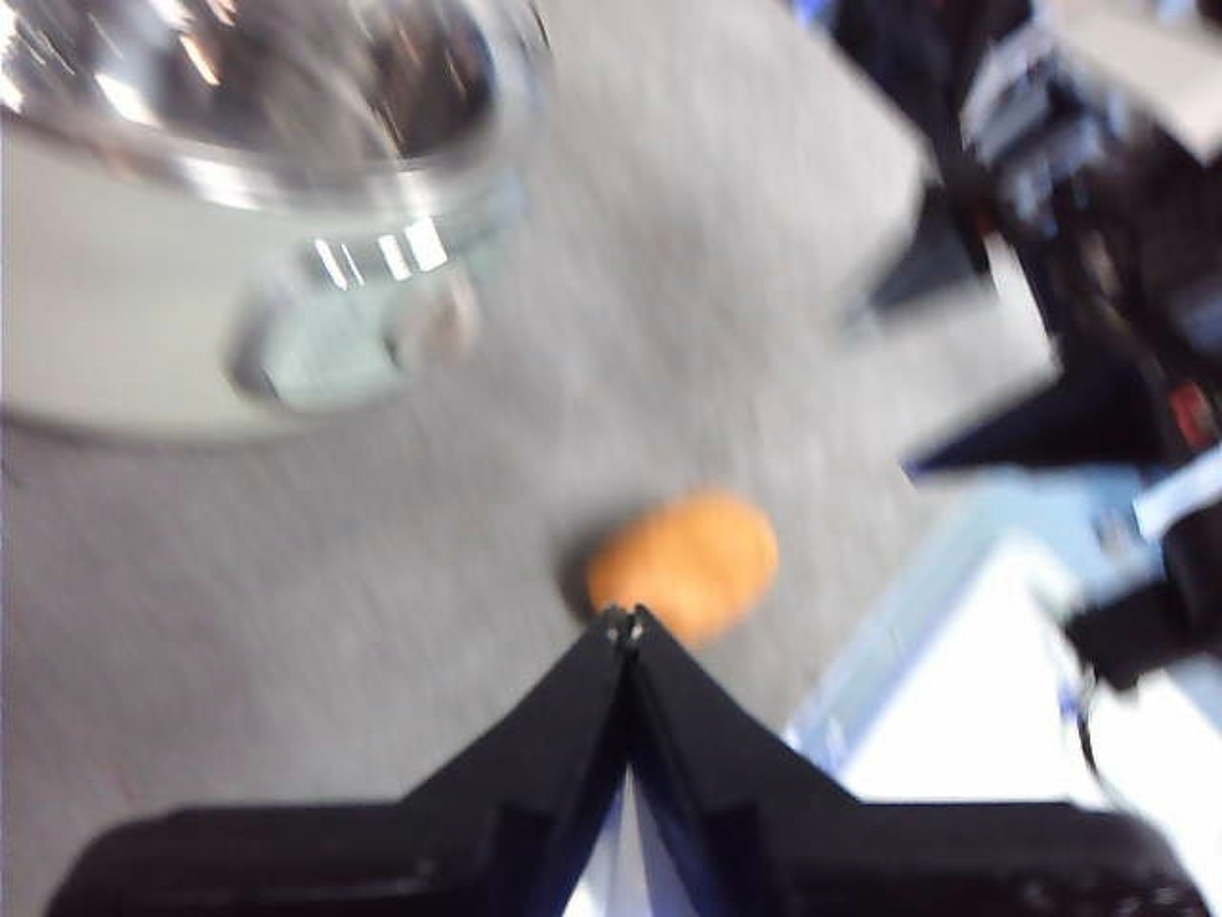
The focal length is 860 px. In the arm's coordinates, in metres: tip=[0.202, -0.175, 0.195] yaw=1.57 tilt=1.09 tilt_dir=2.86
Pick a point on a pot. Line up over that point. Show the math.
Pot: pixel (172, 325)
Spot straight below the gripper: (335, 892)
Gap right in the image ≈ -0.090 m
Gap up in the image ≈ 0.125 m
Image right, in the arm's axes = (cos(yaw), sin(yaw)) = (cos(1.57), sin(1.57)) = (0.001, 1.000)
Image up, in the arm's axes = (-sin(yaw), cos(yaw)) = (-1.000, 0.001)
Move = gap right × image right + gap up × image up = -0.090 × (0.001, 1.000) + 0.125 × (-1.000, 0.001) = (-0.125, -0.090) m
New position = tip + move = (0.202, -0.175) + (-0.125, -0.090) = (0.077, -0.265) m
Distance to move = √((-0.125)² + (-0.090)²) = 0.154 m
Already lined up (within 0.02 m)? 0.154 ≥ 0.02, so no
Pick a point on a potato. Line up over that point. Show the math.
Potato: pixel (682, 564)
Spot straight below the gripper: (335, 892)
Gap right in the image ≈ 0.112 m
Gap up in the image ≈ 0.129 m
Image right, in the arm's axes = (cos(yaw), sin(yaw)) = (cos(1.57), sin(1.57)) = (0.001, 1.000)
Image up, in the arm's axes = (-sin(yaw), cos(yaw)) = (-1.000, 0.001)
Move = gap right × image right + gap up × image up = 0.112 × (0.001, 1.000) + 0.129 × (-1.000, 0.001) = (-0.129, 0.112) m
New position = tip + move = (0.202, -0.175) + (-0.129, 0.112) = (0.073, -0.063) m
Distance to move = √((-0.129)² + 0.112²) = 0.171 m
Already lined up (within 0.02 m)? 0.171 ≥ 0.02, so no
